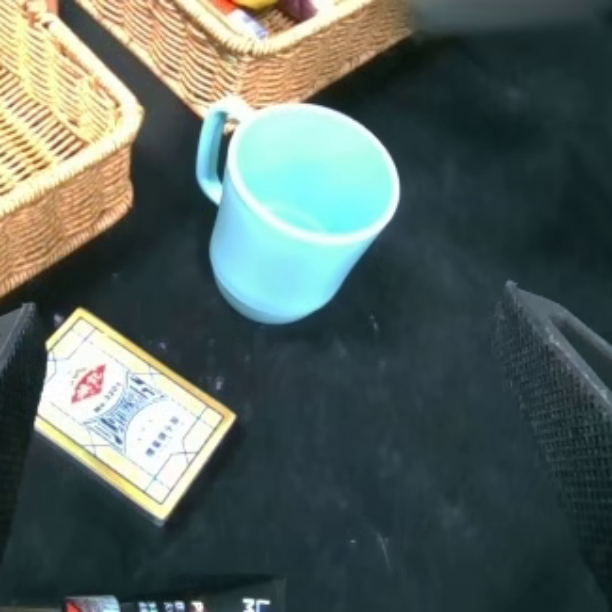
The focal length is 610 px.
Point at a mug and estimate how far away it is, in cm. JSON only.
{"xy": [300, 208], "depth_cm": 33.5}
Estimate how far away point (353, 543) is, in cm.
29.2
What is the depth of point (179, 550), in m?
0.279
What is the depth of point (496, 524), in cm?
30.8
